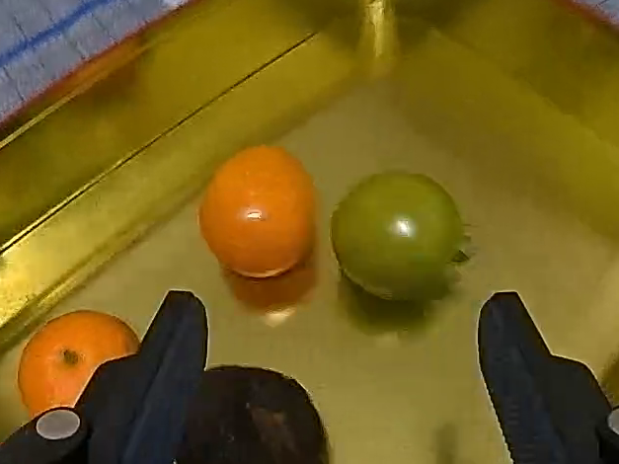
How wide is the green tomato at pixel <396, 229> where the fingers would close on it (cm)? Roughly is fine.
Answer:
4 cm
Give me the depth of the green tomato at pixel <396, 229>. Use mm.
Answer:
159 mm
